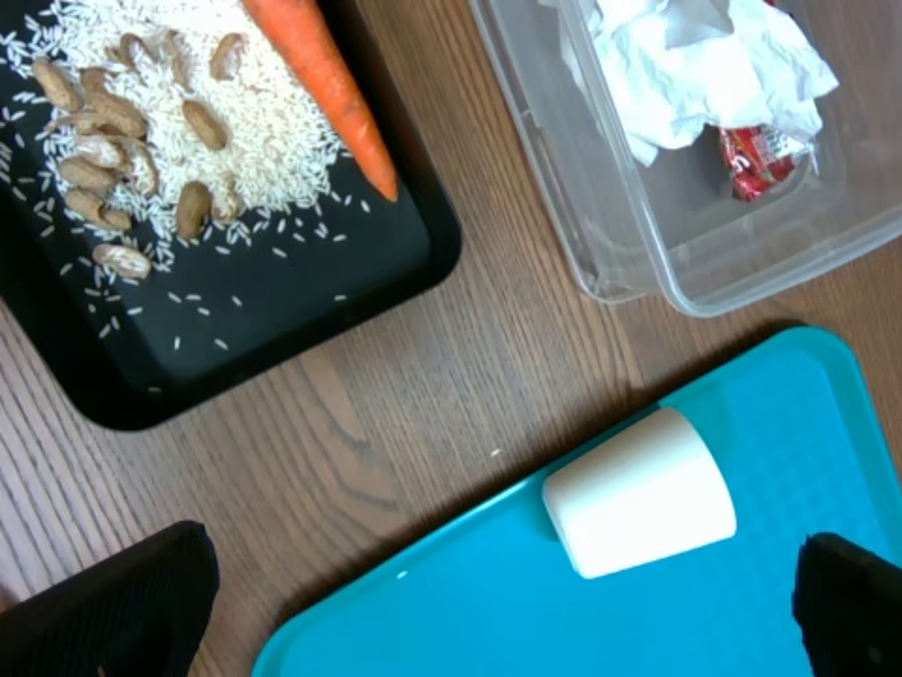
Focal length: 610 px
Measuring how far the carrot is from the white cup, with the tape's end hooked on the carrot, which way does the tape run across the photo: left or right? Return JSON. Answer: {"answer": "right"}
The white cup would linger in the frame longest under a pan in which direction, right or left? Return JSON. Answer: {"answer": "right"}
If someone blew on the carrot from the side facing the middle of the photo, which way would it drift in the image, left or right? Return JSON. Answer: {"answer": "left"}
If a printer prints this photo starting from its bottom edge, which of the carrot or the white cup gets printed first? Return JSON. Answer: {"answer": "the white cup"}
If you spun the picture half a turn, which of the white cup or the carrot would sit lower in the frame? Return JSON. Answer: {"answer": "the carrot"}
